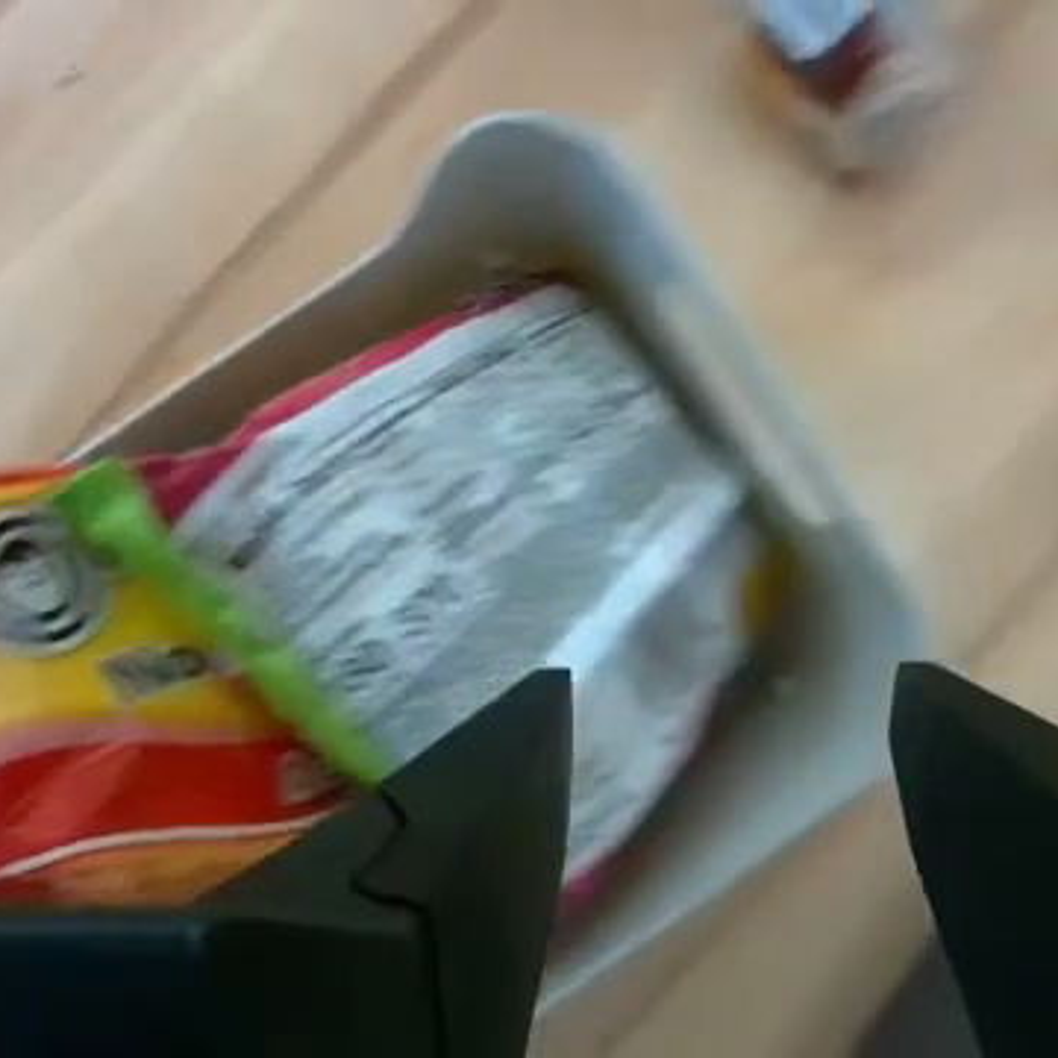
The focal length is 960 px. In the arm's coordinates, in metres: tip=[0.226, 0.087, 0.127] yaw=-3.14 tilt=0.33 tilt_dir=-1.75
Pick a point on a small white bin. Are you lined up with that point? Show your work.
Small white bin: at (833, 559)
Where the gripper would land: (683, 633)
Offset right in the image ≈ 0.031 m
Offset up in the image ≈ 0.013 m
Image right, in the arm's axes = (cos(yaw), sin(yaw)) = (cos(-3.14), sin(-3.14)) = (-1.000, -0.002)
Image up, in the arm's axes = (-sin(yaw), cos(yaw)) = (0.002, -1.000)
Move = offset right × image right + offset up × image up = 0.031 × (-1.000, -0.002) + 0.013 × (0.002, -1.000) = (-0.031, -0.013) m
New position = tip + move = (0.226, 0.087) + (-0.031, -0.013) = (0.195, 0.074) m
Length of the move = √((-0.031)² + (-0.013)²) = 0.034 m
Lined up (within 0.02 m)? 0.034 ≥ 0.02, so no
